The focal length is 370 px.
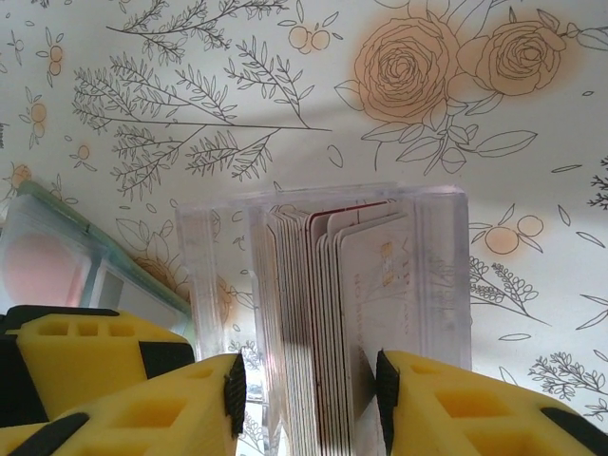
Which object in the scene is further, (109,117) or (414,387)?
(109,117)

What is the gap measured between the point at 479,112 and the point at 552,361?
99 millimetres

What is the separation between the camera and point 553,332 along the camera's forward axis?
13.9cm

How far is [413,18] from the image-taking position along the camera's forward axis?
0.144 meters

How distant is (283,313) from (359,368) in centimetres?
2.5

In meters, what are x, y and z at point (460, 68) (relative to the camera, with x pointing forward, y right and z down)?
(0.140, 0.059, -0.061)

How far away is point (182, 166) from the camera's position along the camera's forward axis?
0.190 m

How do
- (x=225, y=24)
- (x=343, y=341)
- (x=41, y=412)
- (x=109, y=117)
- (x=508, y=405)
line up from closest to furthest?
1. (x=508, y=405)
2. (x=343, y=341)
3. (x=41, y=412)
4. (x=225, y=24)
5. (x=109, y=117)

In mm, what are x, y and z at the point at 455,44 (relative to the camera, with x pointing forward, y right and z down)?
(140, 57, -70)

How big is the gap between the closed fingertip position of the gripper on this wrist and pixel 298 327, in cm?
1.1

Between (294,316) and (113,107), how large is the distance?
0.170m

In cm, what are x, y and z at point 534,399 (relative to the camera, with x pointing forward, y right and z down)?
(6.5, 4.0, 3.0)

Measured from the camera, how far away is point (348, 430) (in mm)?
95

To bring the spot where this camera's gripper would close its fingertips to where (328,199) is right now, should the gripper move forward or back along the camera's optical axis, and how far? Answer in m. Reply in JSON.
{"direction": "forward", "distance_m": 0.070}

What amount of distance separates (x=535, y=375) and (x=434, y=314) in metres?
0.045

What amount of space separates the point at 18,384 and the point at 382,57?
183 millimetres

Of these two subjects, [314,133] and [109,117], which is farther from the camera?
[109,117]

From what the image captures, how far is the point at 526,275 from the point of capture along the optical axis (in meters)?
0.140

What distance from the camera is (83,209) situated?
0.218m

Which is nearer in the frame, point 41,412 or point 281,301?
point 281,301

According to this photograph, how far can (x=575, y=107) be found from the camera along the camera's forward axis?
0.423ft

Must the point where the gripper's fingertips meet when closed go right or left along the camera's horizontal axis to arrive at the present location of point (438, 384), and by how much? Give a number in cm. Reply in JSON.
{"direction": "right", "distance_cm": 2.4}

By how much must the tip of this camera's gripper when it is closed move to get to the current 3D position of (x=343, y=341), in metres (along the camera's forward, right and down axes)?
(0.000, 0.008, -0.007)

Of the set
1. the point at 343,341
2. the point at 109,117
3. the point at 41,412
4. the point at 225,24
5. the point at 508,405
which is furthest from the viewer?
the point at 109,117

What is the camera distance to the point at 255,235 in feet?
0.587

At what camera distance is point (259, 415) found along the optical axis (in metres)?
0.190

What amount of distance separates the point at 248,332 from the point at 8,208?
6.74 inches
